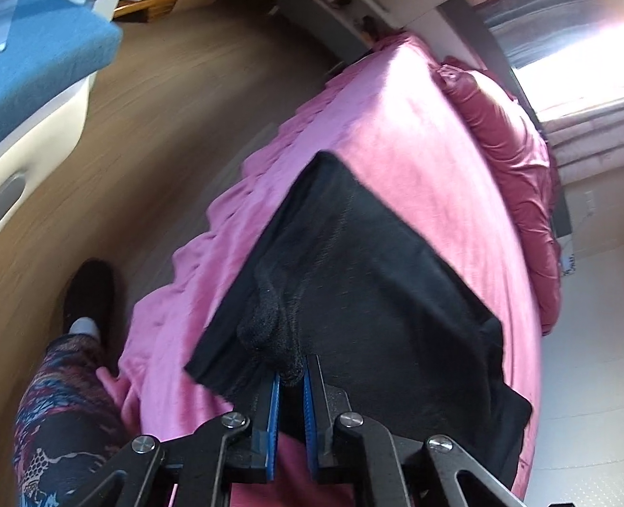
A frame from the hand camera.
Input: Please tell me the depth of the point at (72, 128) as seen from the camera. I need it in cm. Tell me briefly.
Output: Seen from the camera, the point at (72, 128) lies at a depth of 32.1 centimeters.
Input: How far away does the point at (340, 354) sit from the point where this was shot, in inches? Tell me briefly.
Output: The estimated depth of the point at (340, 354) from the camera is 6.2 inches.
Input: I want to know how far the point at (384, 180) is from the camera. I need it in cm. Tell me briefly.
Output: In camera coordinates, the point at (384, 180) has a depth of 31.0 centimeters.
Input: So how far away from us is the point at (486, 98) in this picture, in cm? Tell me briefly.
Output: The point at (486, 98) sits 84.1 centimeters from the camera.
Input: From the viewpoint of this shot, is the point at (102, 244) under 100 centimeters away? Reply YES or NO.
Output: YES
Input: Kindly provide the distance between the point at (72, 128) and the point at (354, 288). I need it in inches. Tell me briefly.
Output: From the point at (72, 128) to the point at (354, 288) it is 19.3 inches.
